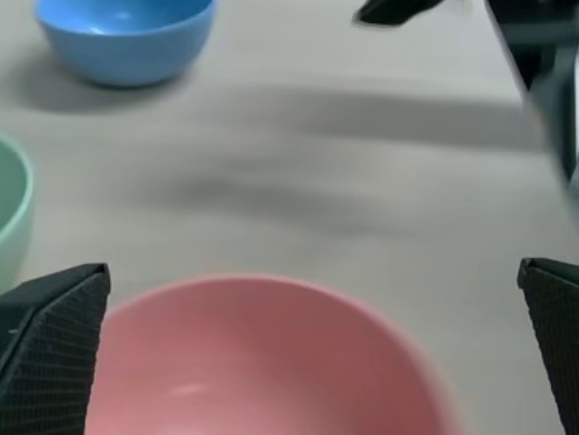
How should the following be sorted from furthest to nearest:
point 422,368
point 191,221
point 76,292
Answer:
point 191,221 → point 422,368 → point 76,292

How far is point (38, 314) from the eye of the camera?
0.073 metres

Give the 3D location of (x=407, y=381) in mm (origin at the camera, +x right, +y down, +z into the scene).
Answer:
(44, 62, 233)

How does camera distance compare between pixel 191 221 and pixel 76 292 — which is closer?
pixel 76 292

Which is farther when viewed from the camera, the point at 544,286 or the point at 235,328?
the point at 235,328

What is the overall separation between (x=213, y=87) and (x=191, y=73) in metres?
0.030

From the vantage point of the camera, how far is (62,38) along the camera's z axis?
43.3 centimetres

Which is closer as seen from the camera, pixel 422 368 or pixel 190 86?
pixel 422 368

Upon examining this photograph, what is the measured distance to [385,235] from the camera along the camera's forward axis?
35.3 centimetres

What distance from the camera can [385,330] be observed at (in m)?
0.240

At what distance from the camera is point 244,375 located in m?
0.260

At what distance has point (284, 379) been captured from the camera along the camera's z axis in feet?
0.851

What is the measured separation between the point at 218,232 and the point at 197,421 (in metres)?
0.124

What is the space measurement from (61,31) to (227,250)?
21.9 centimetres

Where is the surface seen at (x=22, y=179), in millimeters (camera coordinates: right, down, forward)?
(-135, -19, 304)

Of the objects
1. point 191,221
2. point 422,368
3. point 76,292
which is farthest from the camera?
point 191,221

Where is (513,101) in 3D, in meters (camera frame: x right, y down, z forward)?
(0.172, -0.089, 0.481)

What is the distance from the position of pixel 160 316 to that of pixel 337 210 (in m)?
0.144

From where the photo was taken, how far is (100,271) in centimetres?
10.1

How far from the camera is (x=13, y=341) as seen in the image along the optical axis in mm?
68

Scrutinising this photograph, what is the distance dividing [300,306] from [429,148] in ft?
0.688

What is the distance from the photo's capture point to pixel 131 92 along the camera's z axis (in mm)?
475

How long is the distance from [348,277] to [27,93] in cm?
30.5
